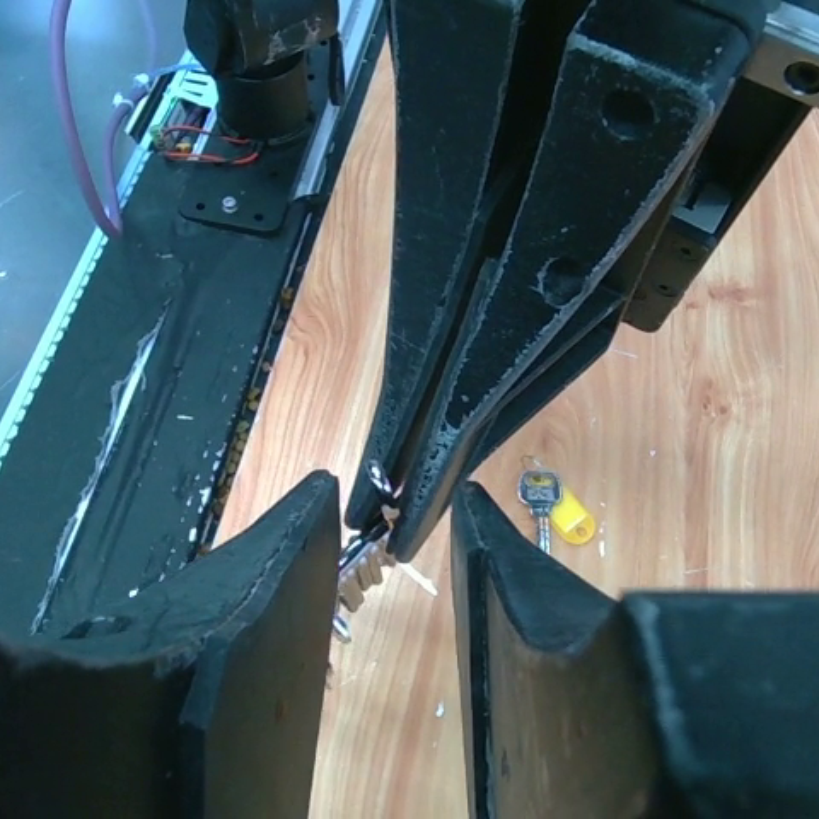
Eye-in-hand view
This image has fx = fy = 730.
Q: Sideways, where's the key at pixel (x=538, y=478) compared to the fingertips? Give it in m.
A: 0.073 m to the right
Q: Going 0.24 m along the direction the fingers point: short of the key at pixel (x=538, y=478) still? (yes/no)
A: No
